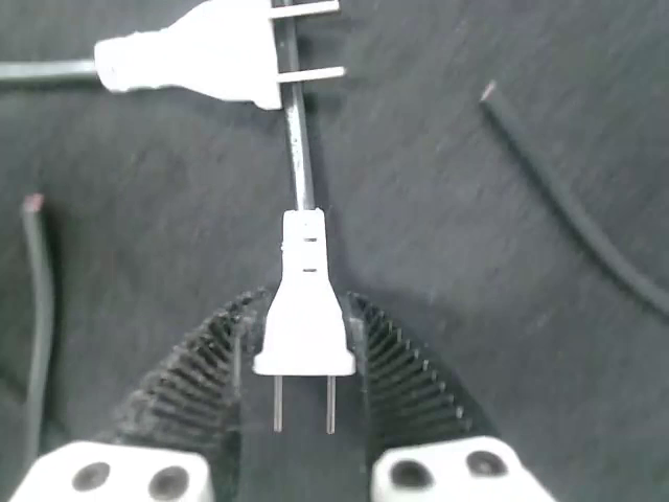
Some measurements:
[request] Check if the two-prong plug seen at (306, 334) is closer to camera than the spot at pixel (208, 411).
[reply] no
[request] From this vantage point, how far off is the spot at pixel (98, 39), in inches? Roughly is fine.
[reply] It's roughly 4 inches from the lens.
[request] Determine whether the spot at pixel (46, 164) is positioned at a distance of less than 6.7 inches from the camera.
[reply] yes
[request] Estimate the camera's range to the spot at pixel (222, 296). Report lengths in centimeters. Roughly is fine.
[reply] Estimated at 12 centimeters.
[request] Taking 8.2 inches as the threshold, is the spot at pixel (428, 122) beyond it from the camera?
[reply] no
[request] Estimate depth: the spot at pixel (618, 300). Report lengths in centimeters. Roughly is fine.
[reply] Looks like 13 centimeters.
